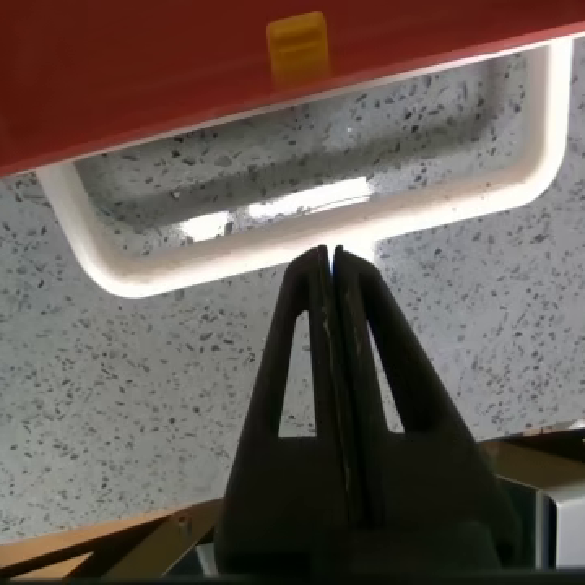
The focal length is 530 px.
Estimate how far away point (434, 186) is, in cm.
16.3
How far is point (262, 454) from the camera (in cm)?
7.4
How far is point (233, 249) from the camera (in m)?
0.161
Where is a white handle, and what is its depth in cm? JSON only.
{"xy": [135, 277], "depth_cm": 15.9}
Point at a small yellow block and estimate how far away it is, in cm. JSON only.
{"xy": [298, 33], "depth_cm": 12.8}
